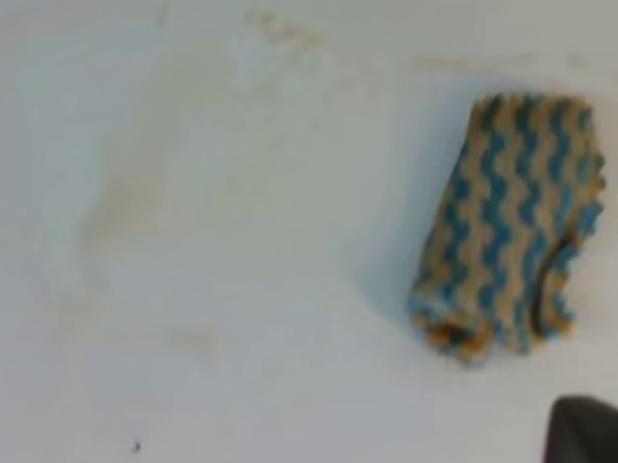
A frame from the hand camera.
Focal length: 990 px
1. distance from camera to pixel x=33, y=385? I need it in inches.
The depth is 17 in.
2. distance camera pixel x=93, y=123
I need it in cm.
Pixel x=93, y=123 sits about 47 cm away.
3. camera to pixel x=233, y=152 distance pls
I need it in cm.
I'd say 46 cm.
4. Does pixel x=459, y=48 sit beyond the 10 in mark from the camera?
Yes.
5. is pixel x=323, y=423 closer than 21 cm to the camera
No.
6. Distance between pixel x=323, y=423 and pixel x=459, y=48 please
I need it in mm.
About 188 mm.
